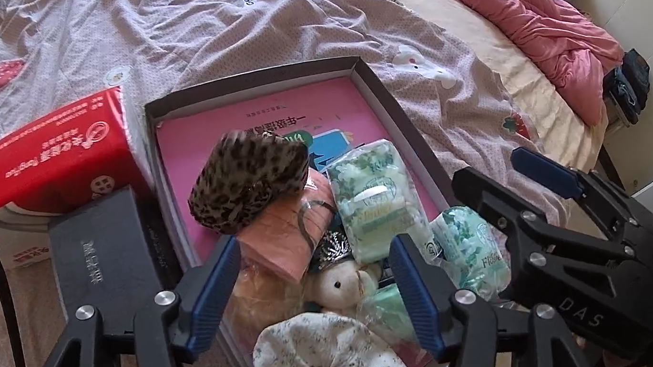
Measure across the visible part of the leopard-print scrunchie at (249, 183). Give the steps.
Actual span: about 5.1 cm
Opposite edges: (207, 160), (280, 197)
Span in the image = sqrt((280 - 207)^2 + (197 - 160)^2) = 82 px
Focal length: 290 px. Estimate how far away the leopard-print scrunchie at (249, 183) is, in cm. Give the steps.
Depth = focal length * actual span / span in the image = 290 * 5.1 / 82 = 18.0 cm
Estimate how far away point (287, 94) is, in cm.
28.0
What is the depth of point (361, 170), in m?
0.209
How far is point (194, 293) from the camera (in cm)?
8.0
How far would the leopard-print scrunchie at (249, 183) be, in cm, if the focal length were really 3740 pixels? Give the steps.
Depth = focal length * actual span / span in the image = 3740 * 5.1 / 82 = 232.6 cm
